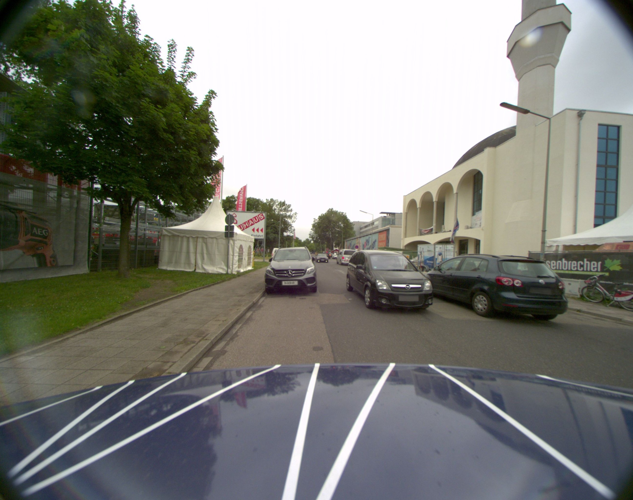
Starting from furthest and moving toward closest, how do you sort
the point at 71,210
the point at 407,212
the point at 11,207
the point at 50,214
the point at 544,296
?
the point at 407,212, the point at 71,210, the point at 50,214, the point at 11,207, the point at 544,296

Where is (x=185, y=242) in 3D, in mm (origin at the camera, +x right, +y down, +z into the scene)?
(-7263, -532, 12230)

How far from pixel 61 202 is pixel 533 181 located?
27.4 meters

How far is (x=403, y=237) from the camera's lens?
37.8 meters

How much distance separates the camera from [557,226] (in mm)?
15204

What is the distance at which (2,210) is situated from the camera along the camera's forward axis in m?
6.55

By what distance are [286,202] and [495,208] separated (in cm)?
5995

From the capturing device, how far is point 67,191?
27.1ft

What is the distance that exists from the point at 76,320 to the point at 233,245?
8.00m

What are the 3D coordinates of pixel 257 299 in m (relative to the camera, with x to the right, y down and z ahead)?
(-2.02, 1.57, 7.46)

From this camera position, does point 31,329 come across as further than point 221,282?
No

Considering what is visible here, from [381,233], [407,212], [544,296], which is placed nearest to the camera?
[544,296]

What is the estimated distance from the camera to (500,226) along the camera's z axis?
64.6 feet

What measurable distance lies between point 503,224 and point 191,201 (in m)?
23.7

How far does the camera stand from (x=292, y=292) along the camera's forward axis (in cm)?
915

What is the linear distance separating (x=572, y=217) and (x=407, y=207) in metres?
23.0

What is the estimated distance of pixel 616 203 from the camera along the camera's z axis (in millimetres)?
15244

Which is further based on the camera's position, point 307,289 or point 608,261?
point 608,261

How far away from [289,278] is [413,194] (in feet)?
110

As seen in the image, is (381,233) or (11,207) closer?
(11,207)

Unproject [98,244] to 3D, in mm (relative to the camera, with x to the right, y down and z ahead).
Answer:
(-9546, -334, 9691)

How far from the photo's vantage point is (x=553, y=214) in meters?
15.4

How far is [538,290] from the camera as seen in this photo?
14.7 feet
